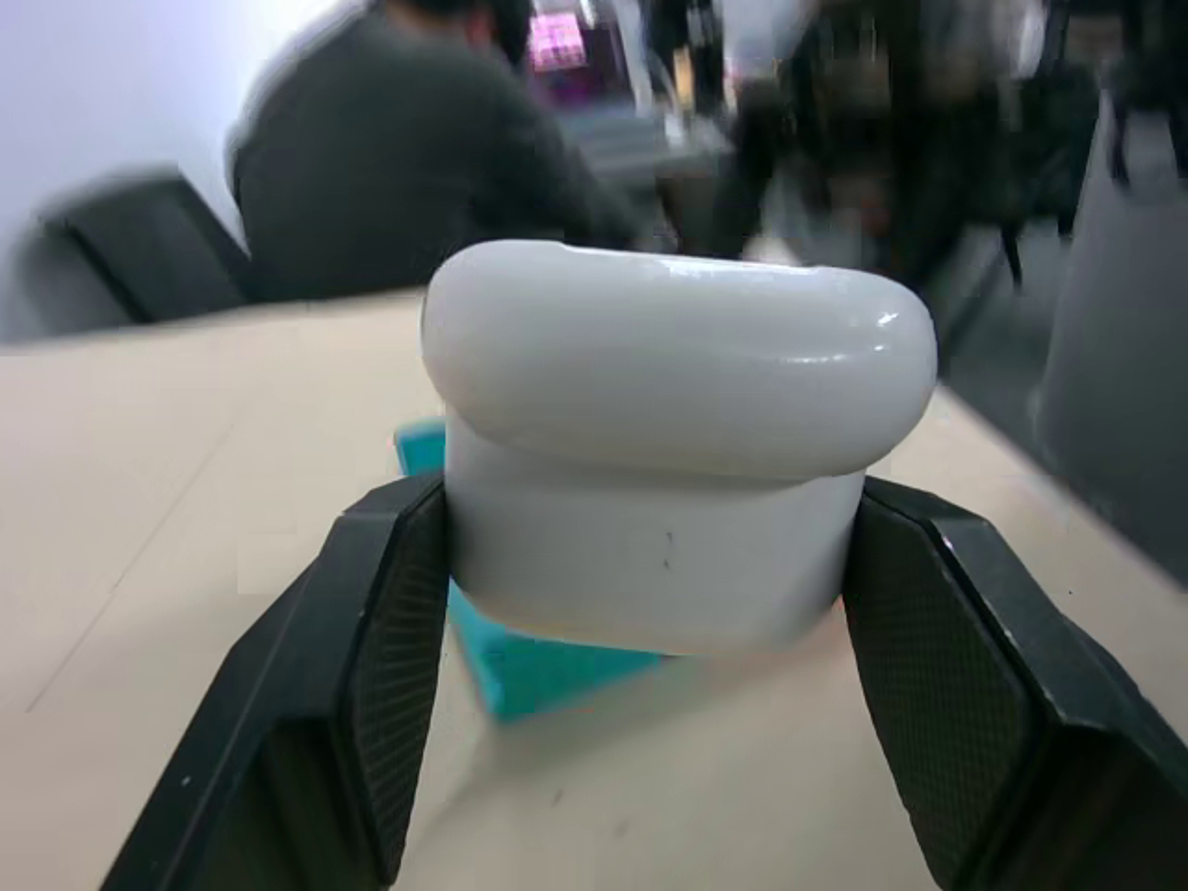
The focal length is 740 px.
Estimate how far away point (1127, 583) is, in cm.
29.8
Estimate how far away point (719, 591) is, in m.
0.085
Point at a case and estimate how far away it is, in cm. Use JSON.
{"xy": [676, 448], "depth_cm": 7.7}
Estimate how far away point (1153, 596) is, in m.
0.291
